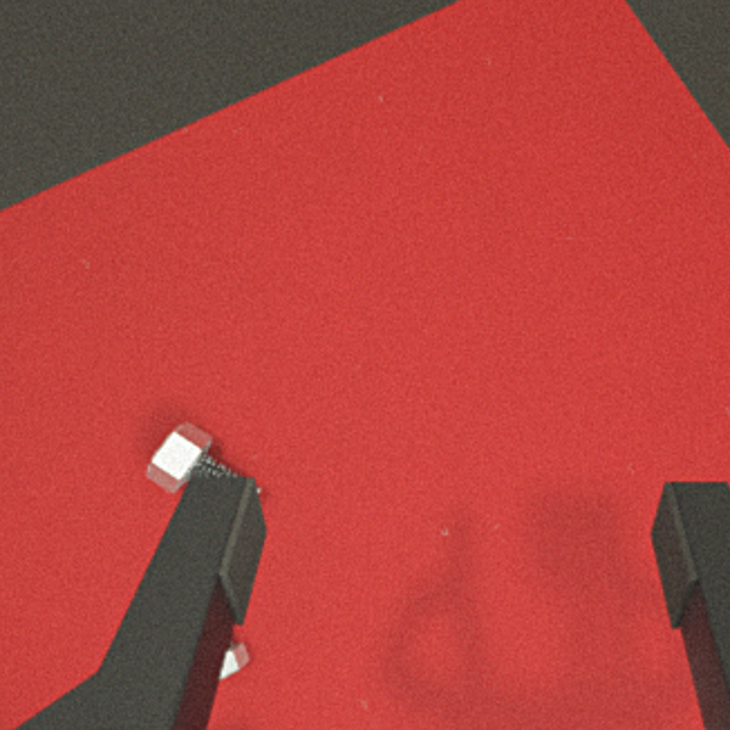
**Question:** What's the camera's distance to the bolt located at (x=184, y=460)?
**Answer:** 31.8 cm

**Question:** How far forward until the jaws are level with pixel (x=513, y=128)?
**Answer:** 33.6 cm

**Question:** Forward distance along the tool axis, fingertips to pixel (x=547, y=50)?
**Answer:** 38.2 cm

**Question:** Is the bolt located at (x=184, y=460) to the gripper's left or to its right?
**Answer:** left

